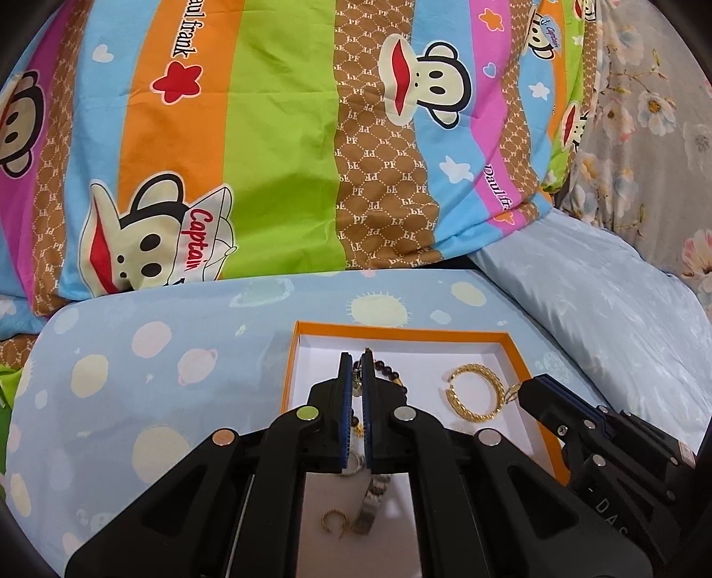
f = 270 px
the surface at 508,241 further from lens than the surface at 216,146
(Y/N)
Y.
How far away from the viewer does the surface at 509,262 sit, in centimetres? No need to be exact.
36 cm.
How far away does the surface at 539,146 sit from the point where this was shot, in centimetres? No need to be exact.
51 cm.
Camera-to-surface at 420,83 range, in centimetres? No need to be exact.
36 cm.
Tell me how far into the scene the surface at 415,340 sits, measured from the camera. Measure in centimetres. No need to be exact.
24 cm.
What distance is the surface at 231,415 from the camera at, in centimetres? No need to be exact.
17 cm.
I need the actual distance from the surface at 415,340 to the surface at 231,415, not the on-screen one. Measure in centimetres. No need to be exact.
17 cm.
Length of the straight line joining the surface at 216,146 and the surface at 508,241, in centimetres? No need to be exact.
46 cm.
